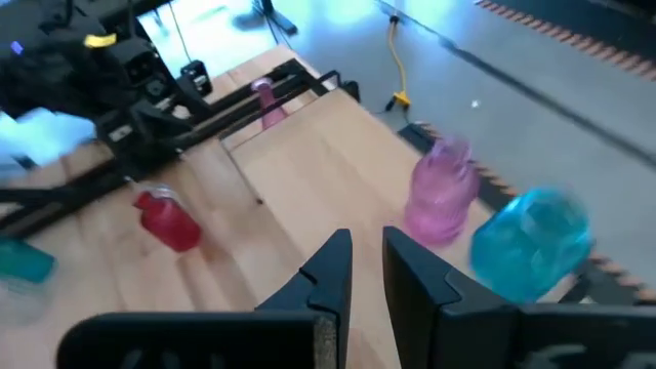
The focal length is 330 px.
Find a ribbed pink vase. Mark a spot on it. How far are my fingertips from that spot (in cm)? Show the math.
Where the fingertips would meet: pixel (366, 241), depth: about 10.9 cm
Ribbed pink vase: pixel (445, 175), depth: about 28.5 cm
Ahead = object depth - fingertip depth = 28.5 - 10.9 = 17.6 cm
Right of the fingertips: about 8.5 cm
Down from the fingertips: about -2.6 cm
Total distance = sqrt(ahead^2 + right^2 + down^2) = sqrt(17.6^2 + 8.5^2 + (-2.6)^2) = 19.7 cm
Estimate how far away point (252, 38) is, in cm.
234.1
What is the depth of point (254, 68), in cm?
81.1
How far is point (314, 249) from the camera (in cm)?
37.9
